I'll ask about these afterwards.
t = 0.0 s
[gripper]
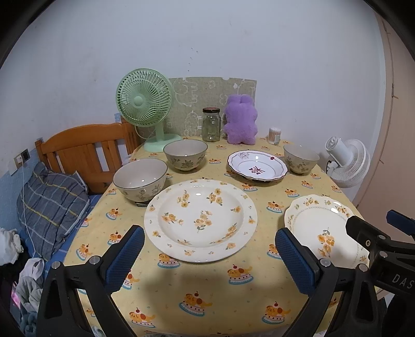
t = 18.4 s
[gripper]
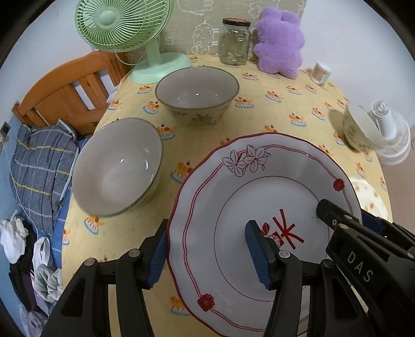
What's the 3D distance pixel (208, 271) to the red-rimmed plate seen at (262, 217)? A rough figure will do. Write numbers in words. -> six centimetres
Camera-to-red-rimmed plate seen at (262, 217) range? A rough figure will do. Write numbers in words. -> thirteen centimetres
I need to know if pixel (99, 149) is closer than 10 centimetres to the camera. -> no
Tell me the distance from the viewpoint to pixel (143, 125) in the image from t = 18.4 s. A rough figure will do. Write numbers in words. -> seventeen centimetres
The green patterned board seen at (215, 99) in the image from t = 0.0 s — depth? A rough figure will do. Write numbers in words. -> sixty-four centimetres
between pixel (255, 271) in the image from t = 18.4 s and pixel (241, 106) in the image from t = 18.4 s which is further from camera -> pixel (241, 106) in the image from t = 18.4 s
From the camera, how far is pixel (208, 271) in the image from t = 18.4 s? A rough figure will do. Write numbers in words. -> ten centimetres
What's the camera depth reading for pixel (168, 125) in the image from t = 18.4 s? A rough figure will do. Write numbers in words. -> twenty-six centimetres
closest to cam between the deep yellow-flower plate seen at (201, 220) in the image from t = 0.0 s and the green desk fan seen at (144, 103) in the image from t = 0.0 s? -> the deep yellow-flower plate
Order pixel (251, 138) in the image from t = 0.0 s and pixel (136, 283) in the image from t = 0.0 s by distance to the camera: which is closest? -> pixel (136, 283) in the image from t = 0.0 s
